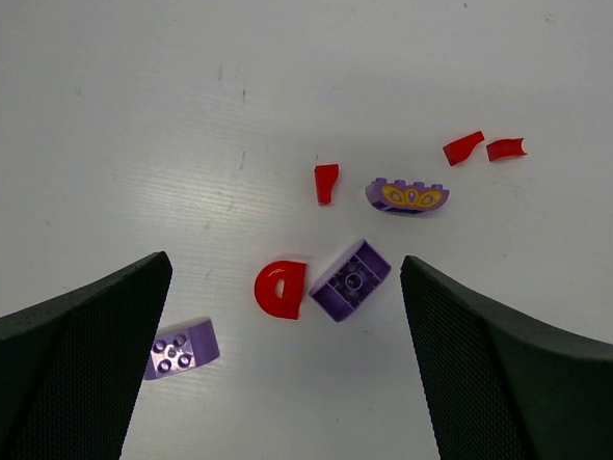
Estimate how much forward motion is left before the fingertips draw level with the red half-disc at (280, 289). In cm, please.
Still 8.4cm.
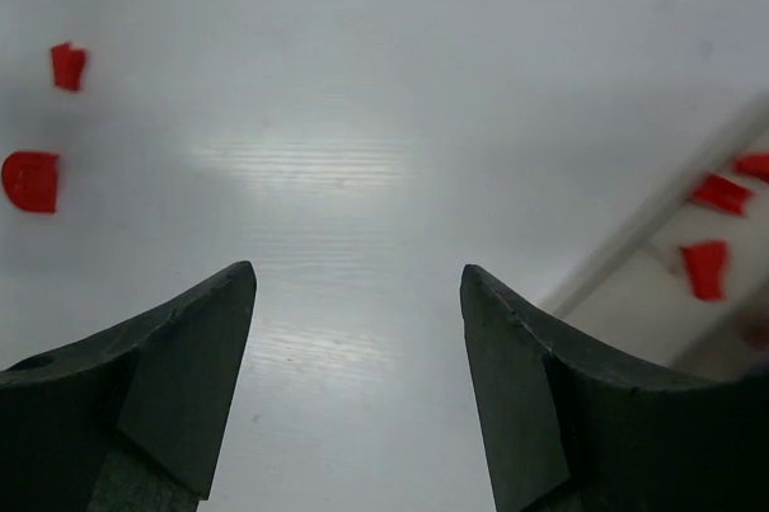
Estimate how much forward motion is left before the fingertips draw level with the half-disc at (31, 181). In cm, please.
Still 18.2cm.
